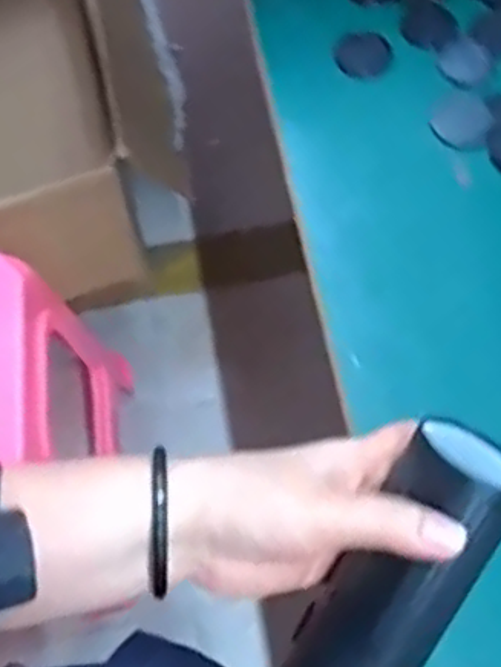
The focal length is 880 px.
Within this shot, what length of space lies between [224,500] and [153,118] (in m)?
1.11

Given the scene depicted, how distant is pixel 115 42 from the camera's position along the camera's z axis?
1.40 metres

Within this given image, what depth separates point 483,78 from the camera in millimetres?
739

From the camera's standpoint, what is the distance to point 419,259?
0.69 metres

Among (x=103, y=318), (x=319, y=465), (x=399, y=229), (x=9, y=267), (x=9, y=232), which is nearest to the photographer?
(x=319, y=465)

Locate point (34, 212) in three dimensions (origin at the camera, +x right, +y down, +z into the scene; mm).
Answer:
(-277, -156, 1129)

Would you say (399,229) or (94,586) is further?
(399,229)

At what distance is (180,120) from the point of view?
135.7cm

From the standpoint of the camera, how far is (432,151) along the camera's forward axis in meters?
0.71

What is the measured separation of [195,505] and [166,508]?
0.01 metres

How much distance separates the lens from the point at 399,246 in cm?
68.8

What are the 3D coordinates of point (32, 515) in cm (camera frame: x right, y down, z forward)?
(-8.5, 7.1, 35.5)

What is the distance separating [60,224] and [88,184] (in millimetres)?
68

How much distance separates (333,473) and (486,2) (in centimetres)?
56.9

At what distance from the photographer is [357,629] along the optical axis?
399mm

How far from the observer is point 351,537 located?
0.35 m

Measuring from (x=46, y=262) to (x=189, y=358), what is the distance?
0.31m

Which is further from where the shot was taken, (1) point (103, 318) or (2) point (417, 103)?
(1) point (103, 318)

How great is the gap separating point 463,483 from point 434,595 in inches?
2.22

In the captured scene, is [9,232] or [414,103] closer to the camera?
[414,103]

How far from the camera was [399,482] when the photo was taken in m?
0.38

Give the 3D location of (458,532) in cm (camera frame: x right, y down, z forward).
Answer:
(8.1, 7.7, 34.4)

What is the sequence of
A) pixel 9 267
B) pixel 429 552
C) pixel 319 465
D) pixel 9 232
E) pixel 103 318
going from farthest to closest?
pixel 103 318, pixel 9 232, pixel 9 267, pixel 319 465, pixel 429 552
